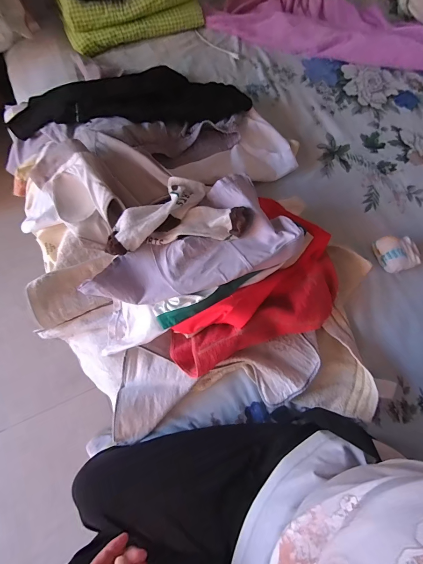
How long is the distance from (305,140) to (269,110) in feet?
0.43

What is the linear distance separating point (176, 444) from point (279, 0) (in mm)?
1149

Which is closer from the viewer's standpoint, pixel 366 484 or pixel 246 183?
pixel 366 484

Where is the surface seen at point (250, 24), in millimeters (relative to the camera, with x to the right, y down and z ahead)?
(109, -707, 821)

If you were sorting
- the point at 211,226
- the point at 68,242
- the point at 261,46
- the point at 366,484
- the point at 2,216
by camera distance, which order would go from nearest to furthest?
the point at 366,484 < the point at 211,226 < the point at 68,242 < the point at 261,46 < the point at 2,216

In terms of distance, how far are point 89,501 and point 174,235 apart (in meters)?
0.43

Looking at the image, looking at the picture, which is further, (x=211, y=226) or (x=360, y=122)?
(x=360, y=122)

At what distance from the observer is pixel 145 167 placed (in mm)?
538

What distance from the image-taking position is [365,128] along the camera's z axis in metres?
0.71

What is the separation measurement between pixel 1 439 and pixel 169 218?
3.157 feet

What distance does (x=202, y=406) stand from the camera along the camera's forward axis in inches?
20.44

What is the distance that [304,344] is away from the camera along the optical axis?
0.51 meters

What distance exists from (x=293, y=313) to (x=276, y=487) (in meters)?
0.24

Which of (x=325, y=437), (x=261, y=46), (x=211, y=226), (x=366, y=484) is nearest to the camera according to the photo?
(x=366, y=484)

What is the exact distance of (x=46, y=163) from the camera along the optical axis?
528mm

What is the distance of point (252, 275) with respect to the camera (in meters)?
0.49

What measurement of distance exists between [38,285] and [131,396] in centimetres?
25.5

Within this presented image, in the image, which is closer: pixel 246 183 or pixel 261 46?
pixel 246 183

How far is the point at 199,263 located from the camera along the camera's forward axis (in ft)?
1.59

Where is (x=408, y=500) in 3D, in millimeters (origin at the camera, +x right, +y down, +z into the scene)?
(138, 154, 201)

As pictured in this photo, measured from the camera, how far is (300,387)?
1.589 ft

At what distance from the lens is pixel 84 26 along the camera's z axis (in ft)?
2.49

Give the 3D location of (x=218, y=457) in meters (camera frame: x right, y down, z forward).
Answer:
(0.013, 0.299, 0.495)
